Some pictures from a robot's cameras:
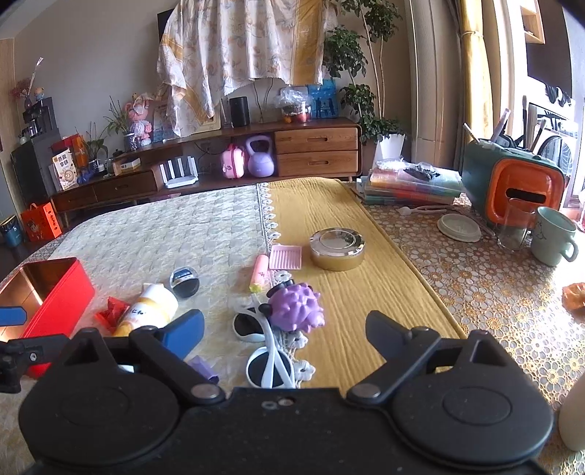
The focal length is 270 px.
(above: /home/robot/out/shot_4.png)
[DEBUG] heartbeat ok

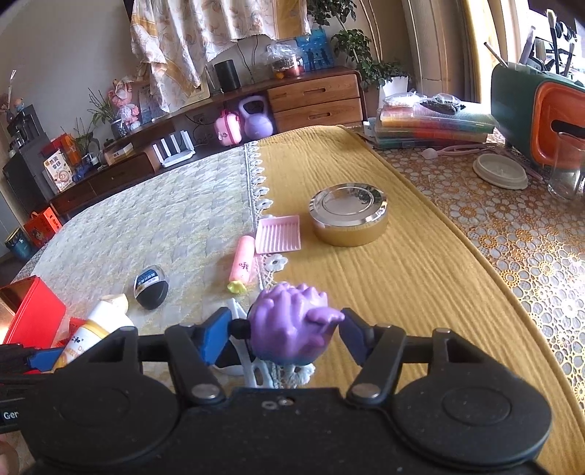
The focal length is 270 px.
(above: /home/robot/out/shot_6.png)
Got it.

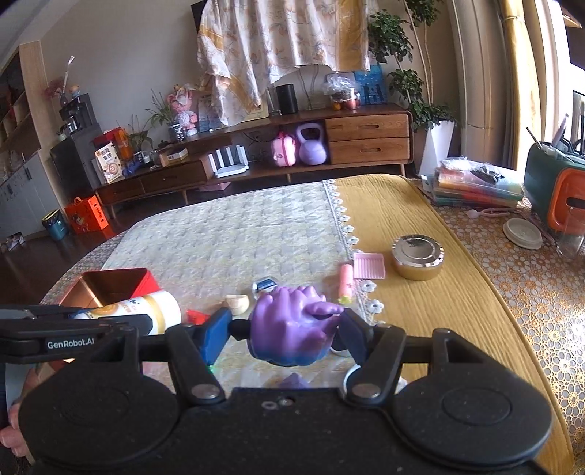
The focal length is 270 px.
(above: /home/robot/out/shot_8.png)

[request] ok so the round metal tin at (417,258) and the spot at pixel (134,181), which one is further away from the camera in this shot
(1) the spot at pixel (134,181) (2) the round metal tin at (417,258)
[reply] 1
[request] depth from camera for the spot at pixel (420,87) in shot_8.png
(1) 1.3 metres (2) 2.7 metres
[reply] 1
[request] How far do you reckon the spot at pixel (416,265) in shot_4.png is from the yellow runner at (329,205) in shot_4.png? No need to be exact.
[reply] 0.2 metres
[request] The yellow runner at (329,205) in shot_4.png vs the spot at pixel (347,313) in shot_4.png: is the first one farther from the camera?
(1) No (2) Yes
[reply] 2
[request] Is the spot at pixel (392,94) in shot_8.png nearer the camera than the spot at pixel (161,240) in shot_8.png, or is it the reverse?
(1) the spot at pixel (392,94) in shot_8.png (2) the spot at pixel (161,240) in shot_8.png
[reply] 2
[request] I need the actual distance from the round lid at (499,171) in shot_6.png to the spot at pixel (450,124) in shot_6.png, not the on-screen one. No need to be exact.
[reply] 0.1 metres
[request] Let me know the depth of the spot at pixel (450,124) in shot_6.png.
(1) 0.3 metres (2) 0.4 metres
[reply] 1
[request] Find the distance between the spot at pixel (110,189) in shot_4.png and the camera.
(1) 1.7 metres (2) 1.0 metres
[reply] 1
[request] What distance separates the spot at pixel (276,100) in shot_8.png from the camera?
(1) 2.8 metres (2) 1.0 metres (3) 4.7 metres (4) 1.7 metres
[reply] 4
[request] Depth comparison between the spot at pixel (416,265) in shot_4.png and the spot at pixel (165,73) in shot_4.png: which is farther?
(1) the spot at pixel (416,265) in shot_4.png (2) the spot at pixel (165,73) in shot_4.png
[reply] 2
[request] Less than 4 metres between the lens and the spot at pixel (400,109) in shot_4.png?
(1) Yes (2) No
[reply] 1
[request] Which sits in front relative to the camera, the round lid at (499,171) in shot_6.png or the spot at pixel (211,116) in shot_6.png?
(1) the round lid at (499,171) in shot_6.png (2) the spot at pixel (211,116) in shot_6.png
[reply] 1
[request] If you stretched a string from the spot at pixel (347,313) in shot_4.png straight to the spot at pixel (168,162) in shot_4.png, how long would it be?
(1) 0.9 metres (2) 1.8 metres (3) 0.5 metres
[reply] 2
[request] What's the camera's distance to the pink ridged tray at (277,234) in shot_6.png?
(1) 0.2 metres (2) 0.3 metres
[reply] 2
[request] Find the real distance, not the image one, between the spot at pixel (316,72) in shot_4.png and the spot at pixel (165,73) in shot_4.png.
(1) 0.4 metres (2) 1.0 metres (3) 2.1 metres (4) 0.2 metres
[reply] 2
